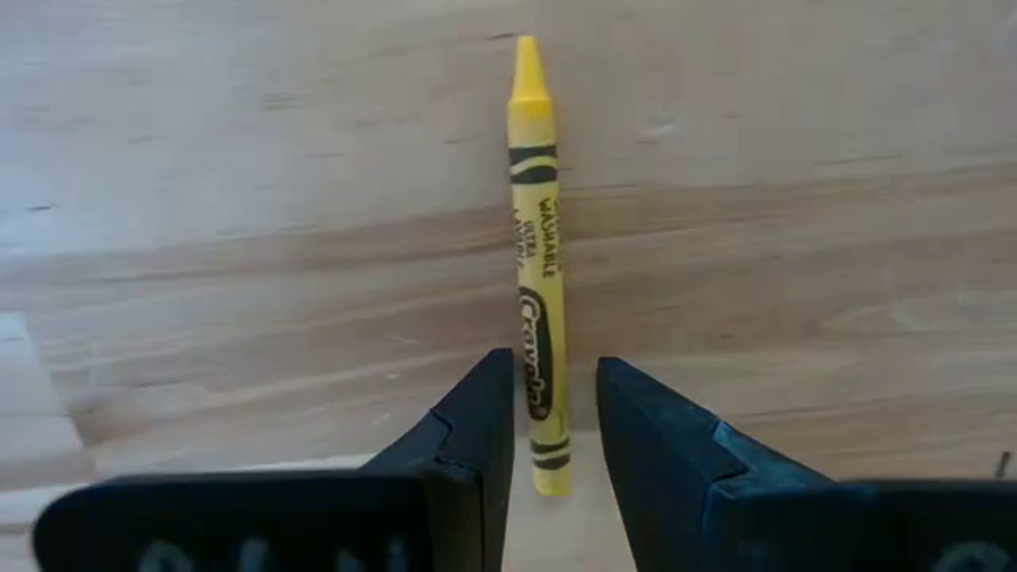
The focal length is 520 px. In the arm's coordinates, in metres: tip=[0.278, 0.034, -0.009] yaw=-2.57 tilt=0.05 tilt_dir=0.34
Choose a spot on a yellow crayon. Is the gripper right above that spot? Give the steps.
Yellow crayon: pixel (537, 272)
Spot straight below the gripper: (566, 375)
Offset right in the image: about -0.006 m
Offset up in the image: about 0.023 m
Image right, in the arm's axes = (cos(yaw), sin(yaw)) = (cos(-2.57), sin(-2.57)) = (-0.841, -0.541)
Image up, in the arm's axes = (-sin(yaw), cos(yaw)) = (0.541, -0.841)
Move = offset right * image right + offset up * image up = -0.006 * (-0.841, -0.541) + 0.023 * (0.541, -0.841) = (0.017, -0.016) m
New position = tip + move = (0.278, 0.034) + (0.017, -0.016) = (0.295, 0.018) m
Distance to move = sqrt(0.017^2 + (-0.016)^2) = 0.023 m
Lined up (within 0.02 m)? 0.023 >= 0.02, so no
